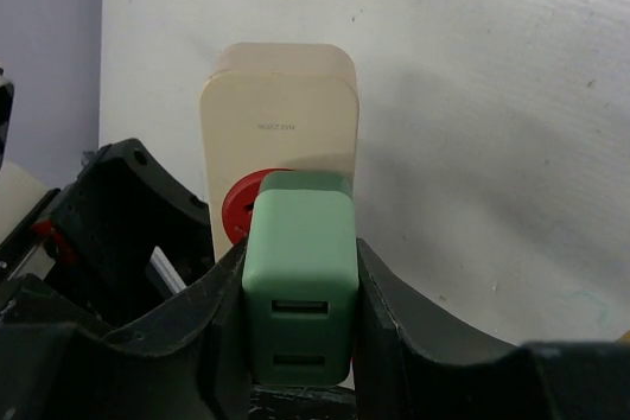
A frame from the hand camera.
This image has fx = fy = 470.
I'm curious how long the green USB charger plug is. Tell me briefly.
About 5.8 centimeters.
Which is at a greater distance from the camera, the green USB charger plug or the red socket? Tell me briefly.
I'd go with the red socket.
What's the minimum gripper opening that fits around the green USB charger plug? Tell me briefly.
Close to 2.7 centimeters.
